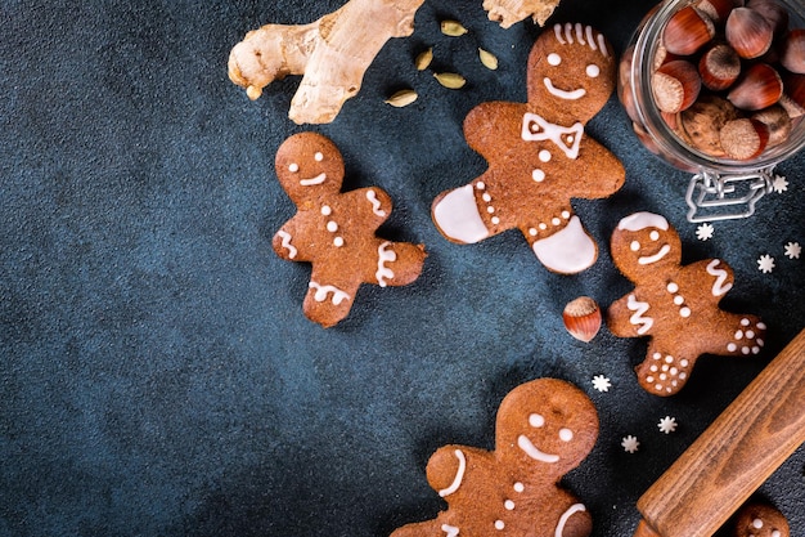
the large gingerbread man cookie @ (540, 155)_width ... 7 centimetres
estimated width of the gingerbread cookie head @ (545, 426) ... 4 centimetres
real length of the white icing bow tie @ (552, 133) ... 3 centimetres
the white icing bow tie @ (552, 133) z distance from camera ... 56 centimetres
